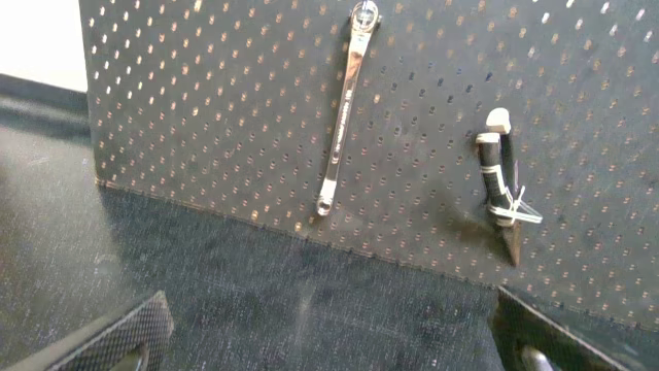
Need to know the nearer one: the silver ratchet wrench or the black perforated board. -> the silver ratchet wrench
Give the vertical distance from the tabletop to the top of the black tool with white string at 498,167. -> 7.0 inches
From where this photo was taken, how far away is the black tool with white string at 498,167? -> 10.4 inches
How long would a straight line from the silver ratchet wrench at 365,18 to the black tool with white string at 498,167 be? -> 6.6 inches
